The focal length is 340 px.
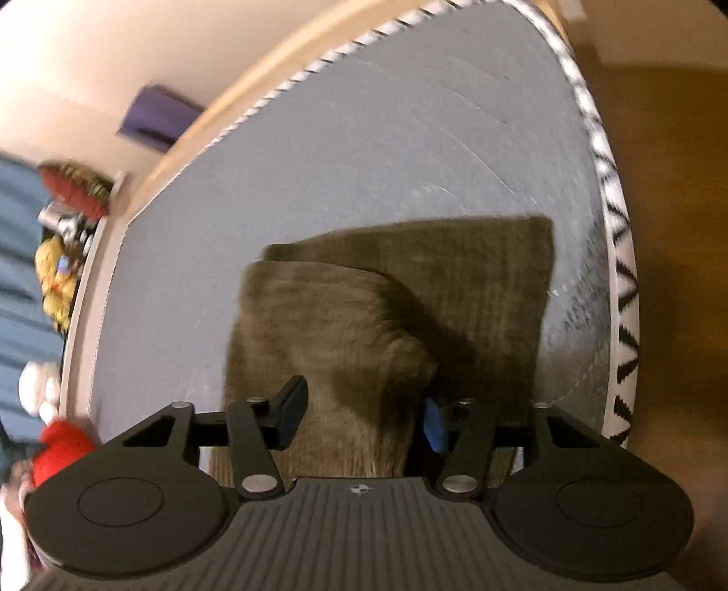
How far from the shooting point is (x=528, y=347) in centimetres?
14.9

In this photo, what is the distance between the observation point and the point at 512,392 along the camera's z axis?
0.149m

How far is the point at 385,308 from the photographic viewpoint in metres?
0.168

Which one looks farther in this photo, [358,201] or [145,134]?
[145,134]

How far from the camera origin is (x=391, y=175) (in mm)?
238

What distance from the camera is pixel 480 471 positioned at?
6.1 cm

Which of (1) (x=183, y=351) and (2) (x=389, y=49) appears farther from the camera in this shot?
(1) (x=183, y=351)

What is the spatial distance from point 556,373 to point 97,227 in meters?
1.646

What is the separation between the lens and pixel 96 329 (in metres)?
1.101

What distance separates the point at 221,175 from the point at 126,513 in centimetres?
56.4

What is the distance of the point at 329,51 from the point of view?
34.1 cm

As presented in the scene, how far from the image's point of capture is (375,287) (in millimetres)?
183

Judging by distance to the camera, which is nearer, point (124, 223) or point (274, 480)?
point (274, 480)

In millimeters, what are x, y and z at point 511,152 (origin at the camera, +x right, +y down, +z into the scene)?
(90, -97, 177)

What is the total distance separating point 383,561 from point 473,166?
0.211m

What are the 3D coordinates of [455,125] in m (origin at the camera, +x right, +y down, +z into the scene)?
(0.064, -0.132, 0.208)

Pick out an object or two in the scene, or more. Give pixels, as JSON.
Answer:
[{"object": "pants", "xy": [346, 318]}]

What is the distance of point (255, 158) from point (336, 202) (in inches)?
9.06
